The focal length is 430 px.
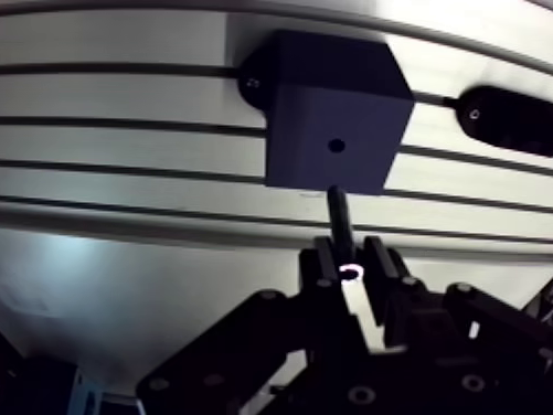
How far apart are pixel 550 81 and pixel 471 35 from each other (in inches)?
3.35

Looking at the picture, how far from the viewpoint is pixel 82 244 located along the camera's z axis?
15.69 inches

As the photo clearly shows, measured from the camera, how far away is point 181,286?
0.457m

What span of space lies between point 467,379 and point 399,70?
198 millimetres

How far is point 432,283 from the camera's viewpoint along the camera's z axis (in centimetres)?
45.4

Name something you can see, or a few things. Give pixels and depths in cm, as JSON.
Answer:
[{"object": "dark block", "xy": [326, 100], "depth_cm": 21.6}]

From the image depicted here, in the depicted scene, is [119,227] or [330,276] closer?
[330,276]

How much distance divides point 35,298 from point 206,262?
26.8 cm

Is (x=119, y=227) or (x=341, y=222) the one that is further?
(x=119, y=227)

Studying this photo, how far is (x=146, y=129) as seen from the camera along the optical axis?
31.3 cm

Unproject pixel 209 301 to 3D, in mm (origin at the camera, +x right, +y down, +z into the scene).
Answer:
(-78, 109, 480)

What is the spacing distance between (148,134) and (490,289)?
42.7 cm

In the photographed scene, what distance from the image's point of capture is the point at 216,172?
35.6cm

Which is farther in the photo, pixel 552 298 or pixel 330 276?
pixel 552 298

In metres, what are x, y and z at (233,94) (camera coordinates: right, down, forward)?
(-0.030, -0.080, 0.291)

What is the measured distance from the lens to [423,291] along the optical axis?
13.2 cm

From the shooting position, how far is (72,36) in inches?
9.83

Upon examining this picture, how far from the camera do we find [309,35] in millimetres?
253
